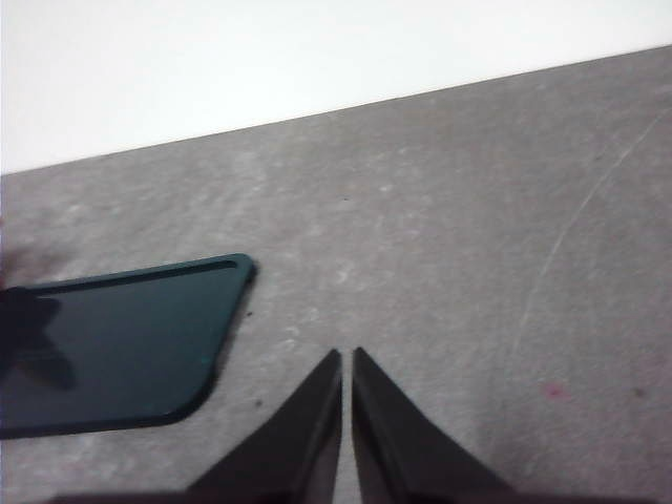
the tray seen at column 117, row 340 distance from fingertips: 28 centimeters
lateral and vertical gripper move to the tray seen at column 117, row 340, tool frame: left by 17 centimeters / down by 12 centimeters
